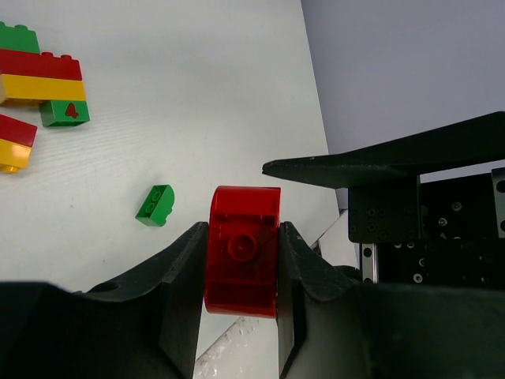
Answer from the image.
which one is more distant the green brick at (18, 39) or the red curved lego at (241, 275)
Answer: the green brick
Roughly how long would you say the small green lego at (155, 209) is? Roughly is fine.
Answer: approx. 2 inches
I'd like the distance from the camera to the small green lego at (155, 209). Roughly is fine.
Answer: approx. 14 inches
